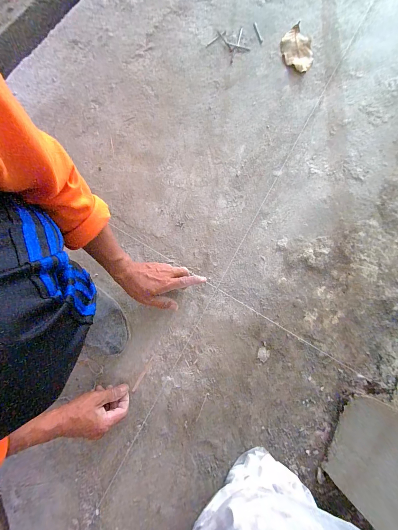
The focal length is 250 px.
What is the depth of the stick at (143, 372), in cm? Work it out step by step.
Endpoints: (153, 357), (131, 392)
True size ~ 8.8 cm
Size in pixels = sqrt((153 - 131)**2 + (392 - 357)**2) = 41 px
Depth = focal length * true size / size in pixels = 250 * 8.8 / 41 = 53.7 cm
